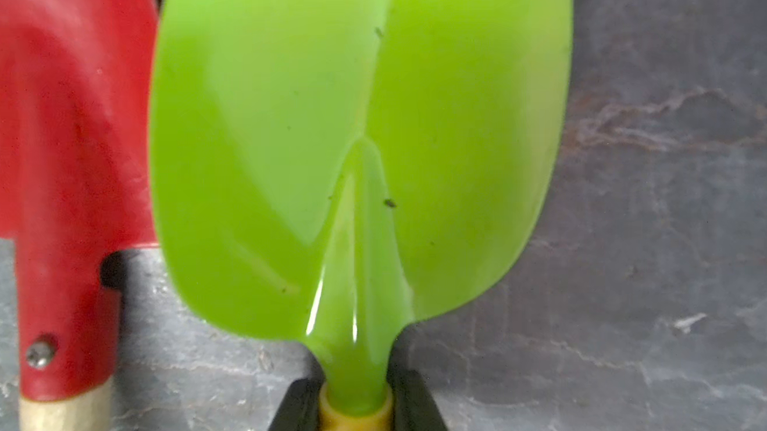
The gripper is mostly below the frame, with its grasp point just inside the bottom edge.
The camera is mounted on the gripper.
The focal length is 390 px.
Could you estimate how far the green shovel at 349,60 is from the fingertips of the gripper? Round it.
8 cm

